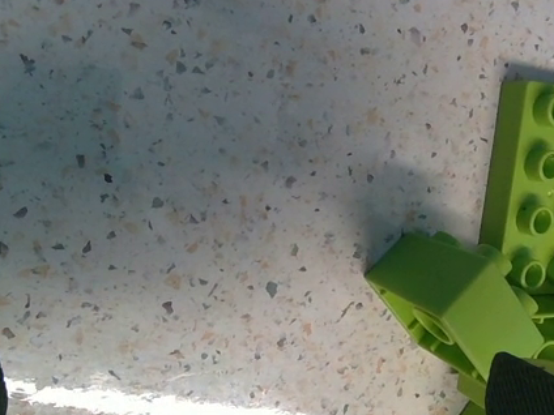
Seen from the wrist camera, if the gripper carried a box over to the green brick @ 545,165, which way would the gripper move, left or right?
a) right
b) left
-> a) right
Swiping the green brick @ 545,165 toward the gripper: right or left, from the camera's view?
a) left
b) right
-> a) left
